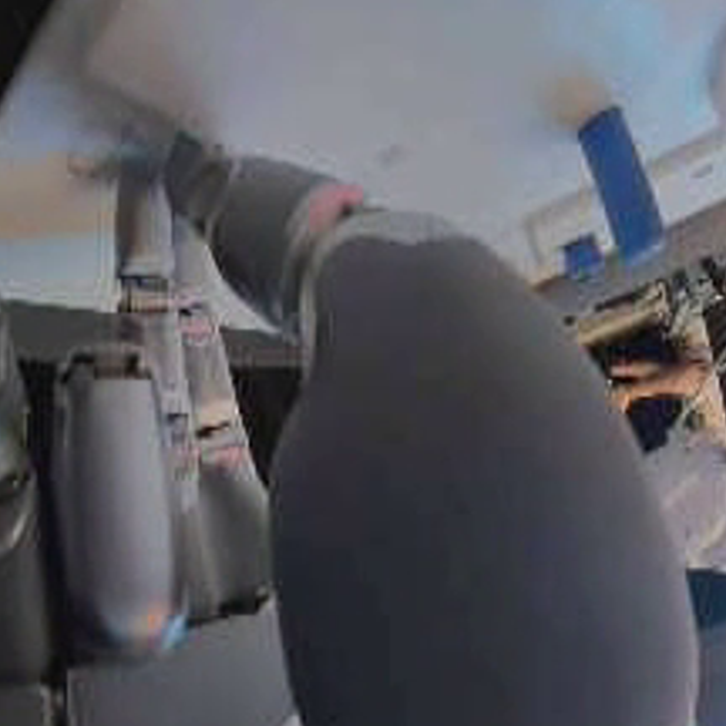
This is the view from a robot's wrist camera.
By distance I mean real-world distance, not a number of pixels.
direct distance point x=300, y=142–point x=526, y=146:
7.8 centimetres
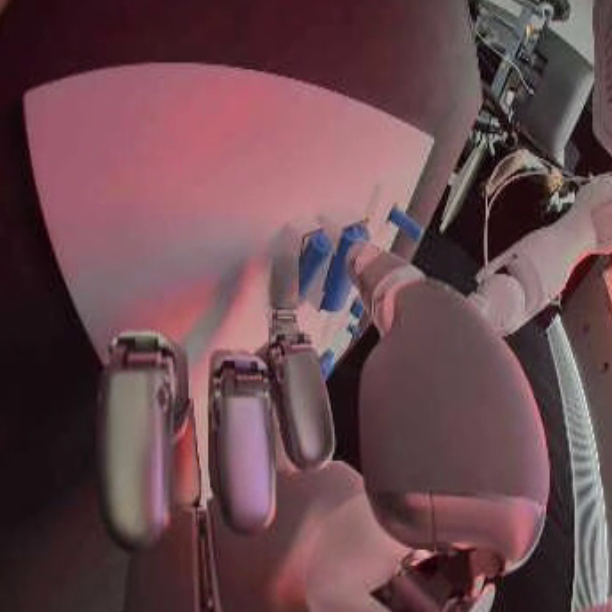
direct distance point x=458, y=182–point x=191, y=166:
195.6 centimetres
